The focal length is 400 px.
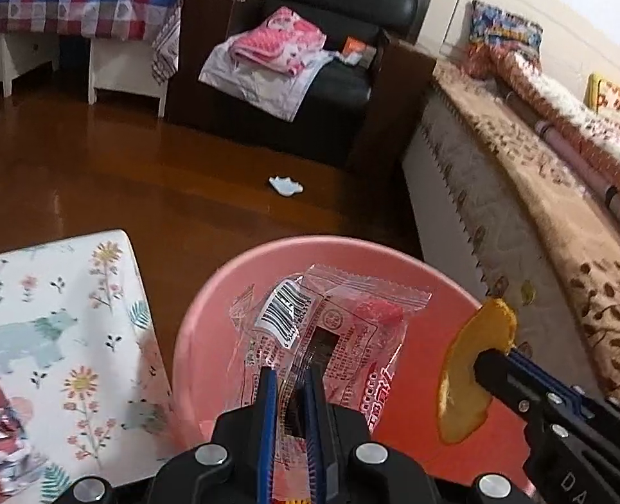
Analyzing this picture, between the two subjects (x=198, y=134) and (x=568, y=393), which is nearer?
(x=568, y=393)

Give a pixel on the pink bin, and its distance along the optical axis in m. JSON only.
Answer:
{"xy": [193, 359], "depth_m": 0.181}

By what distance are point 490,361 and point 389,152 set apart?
135.4 cm

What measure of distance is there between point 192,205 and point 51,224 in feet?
1.371

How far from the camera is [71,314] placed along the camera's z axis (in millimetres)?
209

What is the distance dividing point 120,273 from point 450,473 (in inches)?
10.72

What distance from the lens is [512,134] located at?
0.880 meters

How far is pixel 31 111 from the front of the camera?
4.387 feet

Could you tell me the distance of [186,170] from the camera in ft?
4.121

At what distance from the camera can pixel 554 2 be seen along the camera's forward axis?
1.416 m

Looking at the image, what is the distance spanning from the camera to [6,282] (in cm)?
20.2

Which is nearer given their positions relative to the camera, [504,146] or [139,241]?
[504,146]

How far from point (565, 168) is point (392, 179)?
77.0 cm

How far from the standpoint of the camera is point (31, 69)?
4.948 ft

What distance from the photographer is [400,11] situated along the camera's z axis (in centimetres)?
155.3

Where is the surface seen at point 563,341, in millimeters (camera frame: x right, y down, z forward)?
(348, 114, 453)

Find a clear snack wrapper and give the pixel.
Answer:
(328, 339)

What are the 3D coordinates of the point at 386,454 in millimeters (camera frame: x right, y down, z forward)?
(17, 42, 75)

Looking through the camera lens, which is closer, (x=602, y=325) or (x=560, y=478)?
(x=560, y=478)
